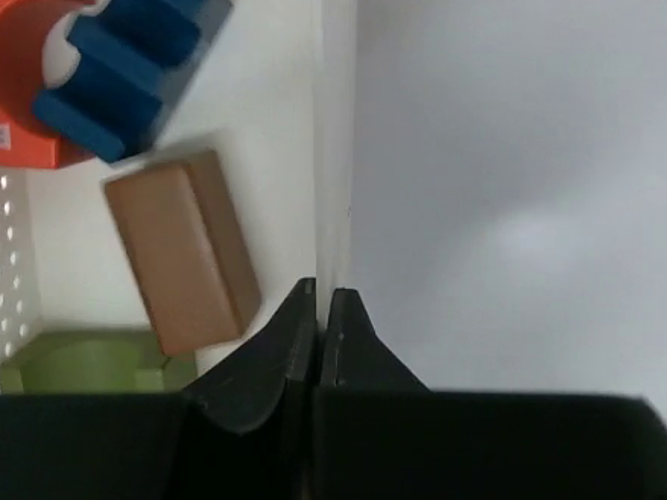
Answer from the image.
<question>If objects were handed over in order from the top of the image to the bottom, which of the brown block at [173, 212] or the brown-orange block at [8, 3] would be handed over last?</question>
<answer>the brown block</answer>
<question>Which side edge of the image is the brown-orange block at [8, 3] not nearer to than the blue block at [143, 47], left or right?</question>
<answer>right</answer>
<question>Numbering them 1 and 2 from the right in this photo, which gets number 1, the brown-orange block at [8, 3] or the brown block at [173, 212]?</question>
<answer>the brown block</answer>
<question>If a hand at the photo's centre reaches for the blue block at [143, 47], does it go left or right?</question>
<answer>left</answer>
<question>Suppose the image is rotated 180 degrees. Which of the blue block at [143, 47] or the brown block at [173, 212] would end up nearer the bottom edge?</question>
<answer>the blue block</answer>
